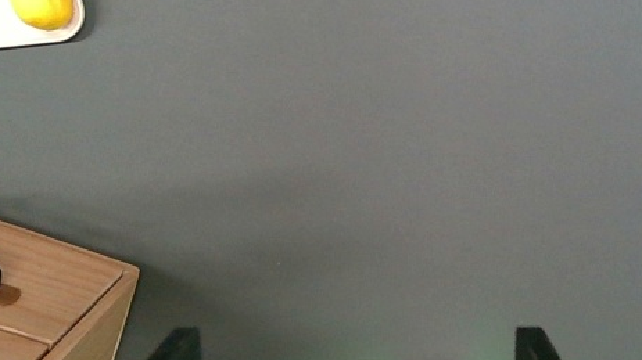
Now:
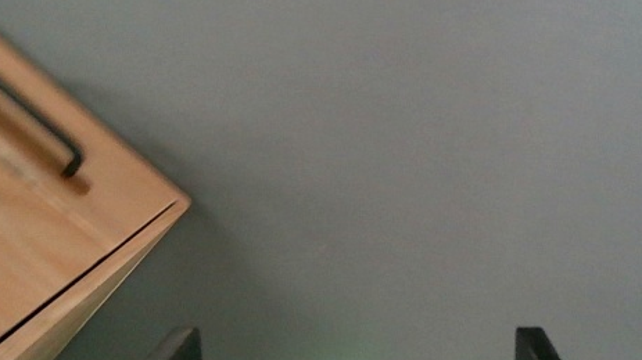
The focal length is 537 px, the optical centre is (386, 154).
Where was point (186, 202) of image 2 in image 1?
[133, 272]
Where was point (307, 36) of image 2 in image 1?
[172, 74]
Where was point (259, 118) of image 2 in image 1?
[165, 167]
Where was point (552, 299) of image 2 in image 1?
[518, 230]
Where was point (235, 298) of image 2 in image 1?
[220, 341]
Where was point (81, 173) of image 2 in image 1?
[5, 284]
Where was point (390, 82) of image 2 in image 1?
[268, 85]
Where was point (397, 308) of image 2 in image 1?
[373, 294]
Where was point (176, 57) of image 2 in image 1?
[66, 141]
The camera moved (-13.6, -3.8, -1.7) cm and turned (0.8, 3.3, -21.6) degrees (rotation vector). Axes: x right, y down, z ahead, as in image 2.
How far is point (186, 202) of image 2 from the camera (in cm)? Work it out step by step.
Match in image 1: (133, 272)
Lens distortion: small
Corrected for the turn = (133, 272) rotated by (-0.8, -3.3, 21.6) degrees = (66, 173)
Disparity in x = 66 − 186 = -120 px
Pixels from centre = 66 − 386 = -320 px
Depth = (focal length × move right − pixels from centre × move ahead) / disparity = (537 × (-13.6) − (-320) × (-1.7)) / (-120) = (-7303.2 − 544) / (-120) = -7847.2 / (-120) = 65.4 cm
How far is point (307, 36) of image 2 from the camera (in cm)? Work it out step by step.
Match in image 1: (172, 74)
Lens distortion: small
Corrected for the turn = (172, 74) rotated by (-0.8, -3.3, 21.6) degrees = (181, -1)
Disparity in x = 181 − 307 = -126 px
Pixels from centre = 181 − 386 = -205 px
Depth = (focal length × move right − pixels from centre × move ahead) / disparity = (537 × (-13.6) − (-205) × (-1.7)) / (-126) = (-7303.2 − 348.5) / (-126) = -7651.7 / (-126) = 60.7 cm
